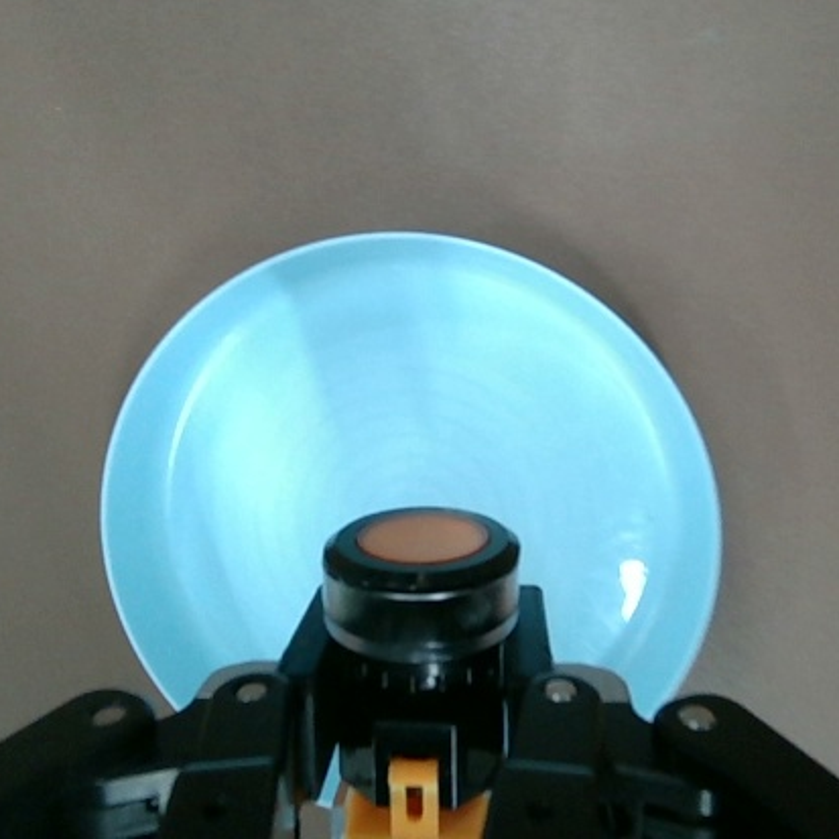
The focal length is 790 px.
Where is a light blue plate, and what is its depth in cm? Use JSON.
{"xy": [368, 372], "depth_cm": 24.1}
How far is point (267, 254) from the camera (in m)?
0.24
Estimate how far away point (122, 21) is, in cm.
23.4
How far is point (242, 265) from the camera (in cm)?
24.4
